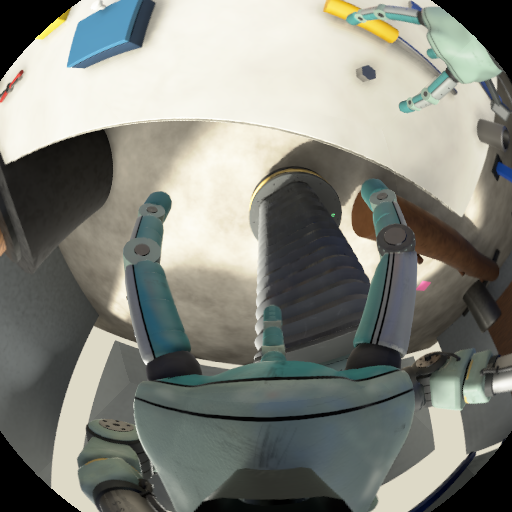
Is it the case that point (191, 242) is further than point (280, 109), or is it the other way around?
point (191, 242)

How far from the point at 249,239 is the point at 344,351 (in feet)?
3.851

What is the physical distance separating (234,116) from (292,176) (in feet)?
2.169

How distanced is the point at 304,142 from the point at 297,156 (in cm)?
10.2

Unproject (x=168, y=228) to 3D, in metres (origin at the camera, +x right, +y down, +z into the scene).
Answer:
(-0.697, -0.219, 1.367)

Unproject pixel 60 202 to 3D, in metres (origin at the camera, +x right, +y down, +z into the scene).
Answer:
(-1.113, -0.304, 0.609)

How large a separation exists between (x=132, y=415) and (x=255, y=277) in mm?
3839

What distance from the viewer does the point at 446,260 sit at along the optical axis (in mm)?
1066

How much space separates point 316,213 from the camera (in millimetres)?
595

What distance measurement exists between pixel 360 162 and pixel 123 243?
2.072 meters

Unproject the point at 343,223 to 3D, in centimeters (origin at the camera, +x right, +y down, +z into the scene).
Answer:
(66.4, -24.7, 129.7)

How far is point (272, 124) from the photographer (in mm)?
276

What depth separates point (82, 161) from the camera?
692 millimetres

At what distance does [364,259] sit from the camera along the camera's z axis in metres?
1.510

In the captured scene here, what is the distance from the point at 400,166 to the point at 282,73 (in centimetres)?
31.1

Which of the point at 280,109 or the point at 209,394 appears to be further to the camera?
the point at 280,109

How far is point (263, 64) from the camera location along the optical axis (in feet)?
0.657

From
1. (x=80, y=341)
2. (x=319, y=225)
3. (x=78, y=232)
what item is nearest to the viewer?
(x=319, y=225)

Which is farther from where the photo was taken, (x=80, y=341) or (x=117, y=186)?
(x=80, y=341)

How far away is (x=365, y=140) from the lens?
27.5 centimetres

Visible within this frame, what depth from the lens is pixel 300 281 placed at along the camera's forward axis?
42.9cm

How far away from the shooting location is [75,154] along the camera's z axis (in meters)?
0.619

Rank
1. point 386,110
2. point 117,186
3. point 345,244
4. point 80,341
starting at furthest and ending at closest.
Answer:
point 80,341, point 117,186, point 345,244, point 386,110
